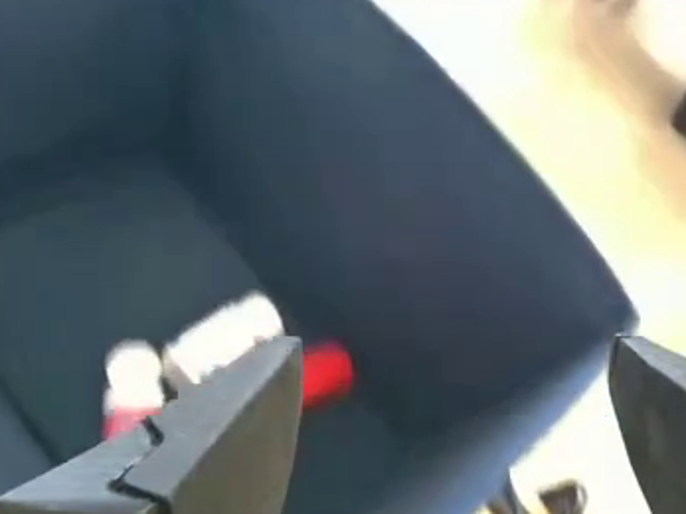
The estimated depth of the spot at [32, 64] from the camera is 43.4 centimeters.
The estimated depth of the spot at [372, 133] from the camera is 39.6 centimeters.
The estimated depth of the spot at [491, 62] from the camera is 232.5 centimeters.
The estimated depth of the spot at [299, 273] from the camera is 50.6 centimeters.
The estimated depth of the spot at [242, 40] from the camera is 44.6 centimeters.
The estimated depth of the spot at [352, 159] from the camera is 41.8 centimeters.
